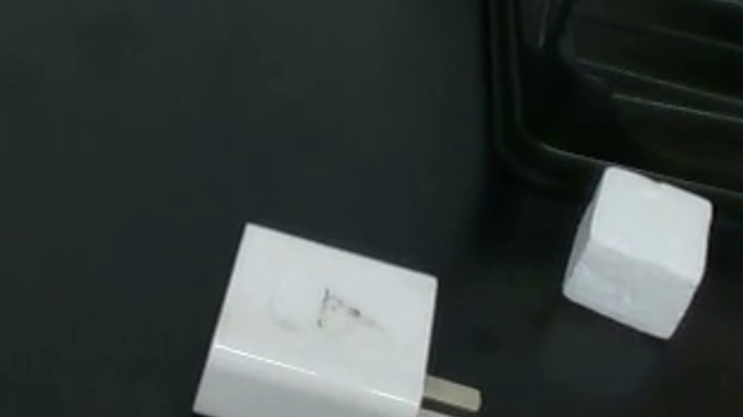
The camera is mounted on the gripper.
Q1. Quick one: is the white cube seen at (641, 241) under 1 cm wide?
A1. no

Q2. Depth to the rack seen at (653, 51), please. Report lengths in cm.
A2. Looks like 52.2 cm.

